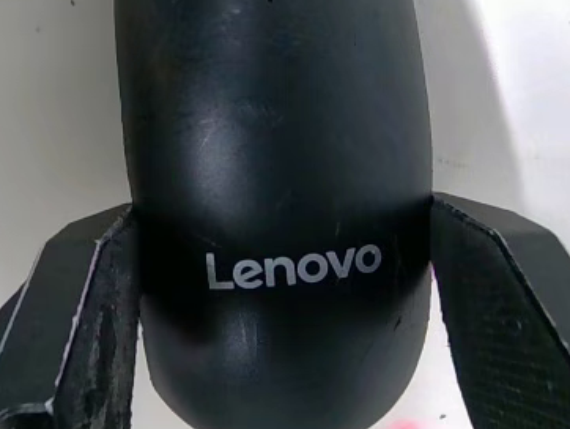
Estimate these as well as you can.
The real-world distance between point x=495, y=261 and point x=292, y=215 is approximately one inch.
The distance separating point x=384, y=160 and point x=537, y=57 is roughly three inches.
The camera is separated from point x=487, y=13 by six inches.
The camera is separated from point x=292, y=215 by three inches.
